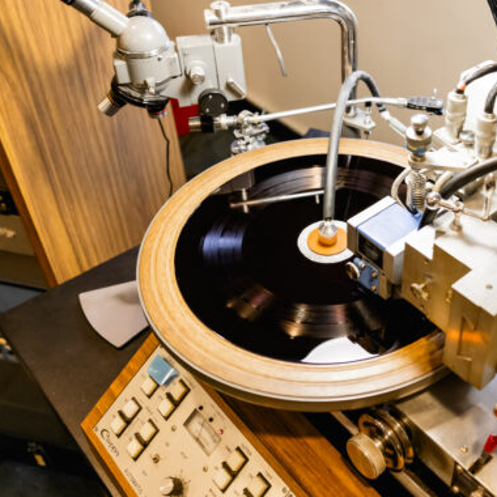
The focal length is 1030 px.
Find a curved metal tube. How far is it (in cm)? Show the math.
Position in the image: (297, 15)
Opposite edges: (205, 11), (357, 33)
Size in pixels = √((357 - 205)² + (33 - 11)²) = 154 px
Physical size ≈ 20.2 cm
Depth = focal length · physical size / size in pixels = 1030 · 20.2 / 154 = 135.1 cm
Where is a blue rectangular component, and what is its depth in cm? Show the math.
Position in the image: (389, 226)
Opposite edges: (359, 237), (419, 215)
Size in pixels = √((419 - 359)² + (237 - 215)²) = 64 px
Physical size ≈ 7.6 cm
Depth = focal length · physical size / size in pixels = 1030 · 7.6 / 64 = 122.3 cm
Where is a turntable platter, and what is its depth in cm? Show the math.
Position in the image: (277, 288)
Opposite edges: (178, 191), (403, 395)
Size in pixels = √((403 - 178)² + (395 - 191)²) = 304 px
Physical size ≈ 38.3 cm
Depth = focal length · physical size / size in pixels = 1030 · 38.3 / 304 = 129.8 cm
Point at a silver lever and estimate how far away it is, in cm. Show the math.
Position in the image: (276, 50)
Opposite edges: (266, 24), (287, 76)
Size in pixels = √((287 - 266)² + (76 - 24)²) = 56 px
Physical size ≈ 7.9 cm
Depth = focal length · physical size / size in pixels = 1030 · 7.9 / 56 = 145.3 cm
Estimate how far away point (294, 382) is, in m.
1.195
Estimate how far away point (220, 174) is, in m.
1.500
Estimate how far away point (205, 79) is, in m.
1.395
